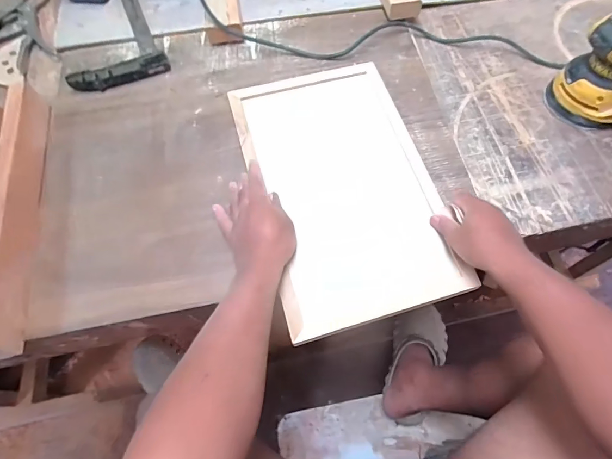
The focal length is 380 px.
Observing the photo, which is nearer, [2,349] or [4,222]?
[2,349]

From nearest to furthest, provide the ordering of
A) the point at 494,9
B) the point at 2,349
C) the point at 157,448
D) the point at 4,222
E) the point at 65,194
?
the point at 157,448
the point at 2,349
the point at 4,222
the point at 65,194
the point at 494,9

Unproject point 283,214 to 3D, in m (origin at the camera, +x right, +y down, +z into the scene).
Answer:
(-0.026, -0.019, 0.490)

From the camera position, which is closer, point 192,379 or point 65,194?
point 192,379

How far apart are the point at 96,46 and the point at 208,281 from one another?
498 mm

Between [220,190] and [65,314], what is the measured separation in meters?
0.244

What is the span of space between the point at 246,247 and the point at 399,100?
1.153ft

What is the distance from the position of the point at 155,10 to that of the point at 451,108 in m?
0.565

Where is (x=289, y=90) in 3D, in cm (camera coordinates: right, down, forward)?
(-2.4, -22.5, 62.5)

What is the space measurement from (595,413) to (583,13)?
767mm

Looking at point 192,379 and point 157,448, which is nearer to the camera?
point 157,448

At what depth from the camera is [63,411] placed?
1.171m

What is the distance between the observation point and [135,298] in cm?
50.4

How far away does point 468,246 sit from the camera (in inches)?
16.52

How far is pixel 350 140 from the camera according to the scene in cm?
57.7

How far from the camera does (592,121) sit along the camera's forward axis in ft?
1.837

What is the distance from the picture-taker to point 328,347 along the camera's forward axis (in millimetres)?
1159

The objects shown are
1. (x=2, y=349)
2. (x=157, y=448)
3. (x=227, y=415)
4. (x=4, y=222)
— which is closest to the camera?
(x=157, y=448)

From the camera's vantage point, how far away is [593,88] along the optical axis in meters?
0.536

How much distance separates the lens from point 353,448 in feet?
2.545

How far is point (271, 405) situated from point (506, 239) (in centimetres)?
103.0

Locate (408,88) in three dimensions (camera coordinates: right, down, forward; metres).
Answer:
(0.172, -0.235, 0.623)

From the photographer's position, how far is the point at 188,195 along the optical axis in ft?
1.890
